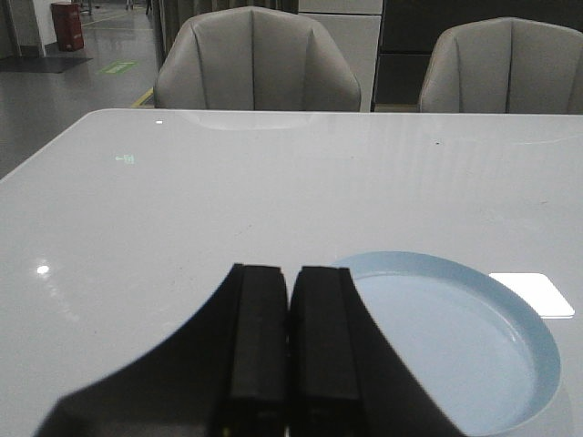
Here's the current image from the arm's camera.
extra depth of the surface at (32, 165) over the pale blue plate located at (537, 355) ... 11.7 inches
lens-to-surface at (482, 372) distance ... 12.4 inches
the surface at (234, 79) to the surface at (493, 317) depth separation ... 30.1 inches
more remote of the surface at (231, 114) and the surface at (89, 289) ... the surface at (231, 114)
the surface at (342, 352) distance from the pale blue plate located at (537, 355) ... 12.3 inches
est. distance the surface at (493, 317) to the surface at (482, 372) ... 2.6 inches
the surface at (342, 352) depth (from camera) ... 3.2 inches
